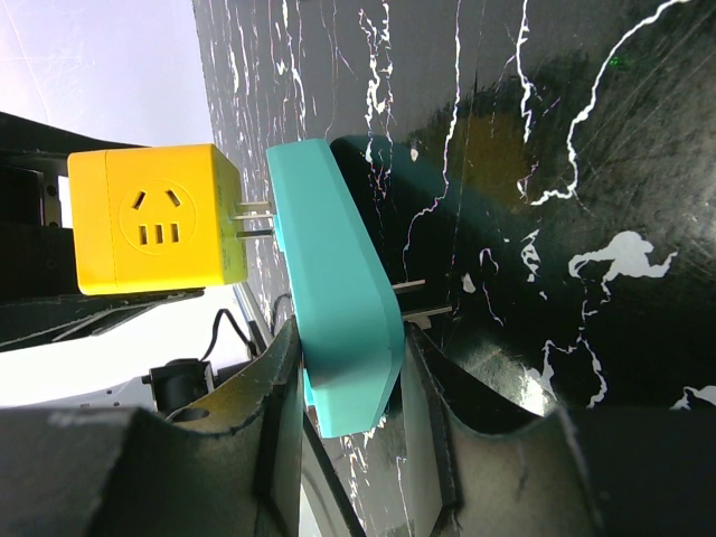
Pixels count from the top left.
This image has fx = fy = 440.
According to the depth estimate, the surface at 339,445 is 339 mm from the camera.
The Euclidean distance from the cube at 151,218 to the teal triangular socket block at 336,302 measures 96 mm.
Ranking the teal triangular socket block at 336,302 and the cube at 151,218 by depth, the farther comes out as the cube.
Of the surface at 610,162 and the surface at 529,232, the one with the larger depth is the surface at 529,232.
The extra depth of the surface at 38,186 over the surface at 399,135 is 72 mm.
